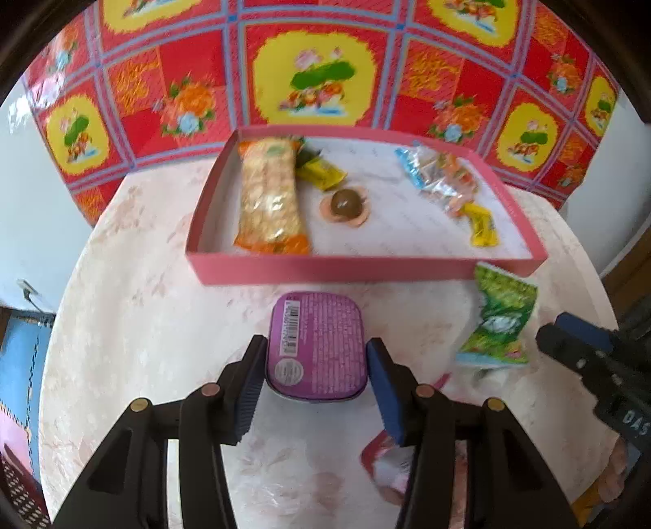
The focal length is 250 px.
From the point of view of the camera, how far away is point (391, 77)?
0.17 metres

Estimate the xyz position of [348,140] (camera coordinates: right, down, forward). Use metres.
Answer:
(0.036, -0.146, 0.236)

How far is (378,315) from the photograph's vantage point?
0.480 feet

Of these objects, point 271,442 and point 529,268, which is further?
point 529,268

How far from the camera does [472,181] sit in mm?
214

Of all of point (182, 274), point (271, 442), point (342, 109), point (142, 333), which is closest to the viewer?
point (271, 442)

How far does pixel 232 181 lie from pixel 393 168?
161 millimetres

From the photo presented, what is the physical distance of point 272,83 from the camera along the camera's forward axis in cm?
17.8

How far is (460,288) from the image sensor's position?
0.524ft

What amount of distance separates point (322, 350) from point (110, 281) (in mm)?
166

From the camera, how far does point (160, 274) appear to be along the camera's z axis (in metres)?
0.15

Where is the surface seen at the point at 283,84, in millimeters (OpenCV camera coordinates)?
(-30, -181, 181)

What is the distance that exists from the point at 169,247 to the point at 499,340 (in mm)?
230

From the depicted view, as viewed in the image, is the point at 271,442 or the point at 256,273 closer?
the point at 271,442

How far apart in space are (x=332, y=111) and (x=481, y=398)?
10.77 inches

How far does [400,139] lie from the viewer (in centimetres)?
23.3

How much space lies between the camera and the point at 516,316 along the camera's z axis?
111 mm
